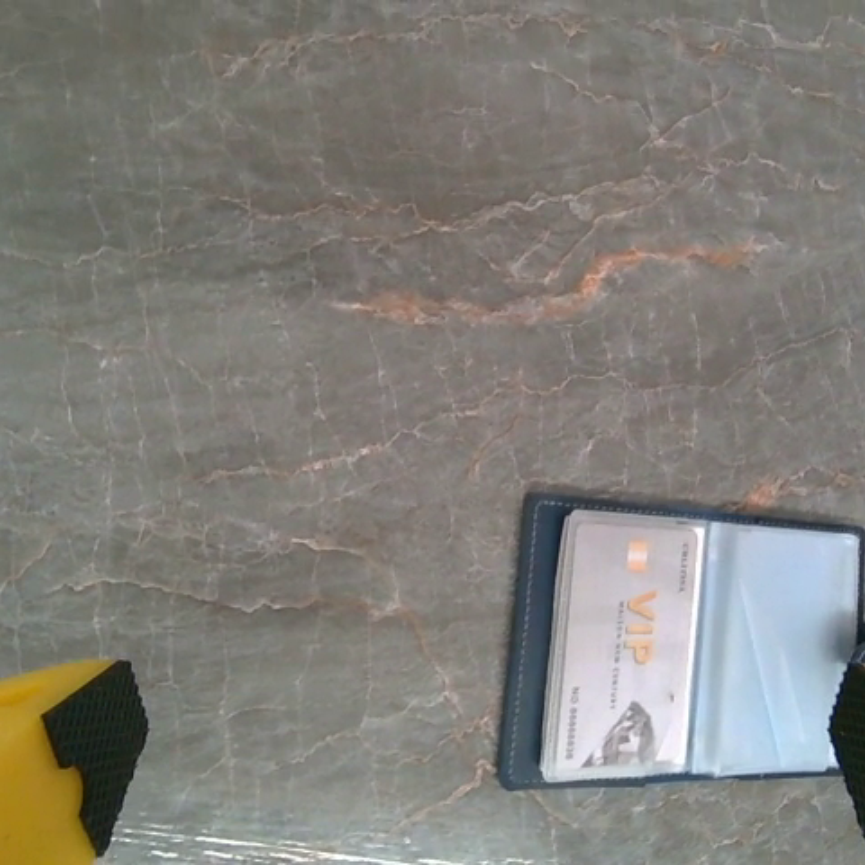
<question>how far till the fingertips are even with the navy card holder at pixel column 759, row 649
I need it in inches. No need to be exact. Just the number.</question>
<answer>6</answer>
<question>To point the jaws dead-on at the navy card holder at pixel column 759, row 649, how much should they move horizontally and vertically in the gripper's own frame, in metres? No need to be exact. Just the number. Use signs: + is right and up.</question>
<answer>[+0.11, -0.12]</answer>
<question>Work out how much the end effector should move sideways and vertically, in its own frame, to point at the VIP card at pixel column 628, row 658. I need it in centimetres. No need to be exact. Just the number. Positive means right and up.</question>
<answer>[+5, -11]</answer>
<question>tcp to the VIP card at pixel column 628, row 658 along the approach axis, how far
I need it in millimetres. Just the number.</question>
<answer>127</answer>
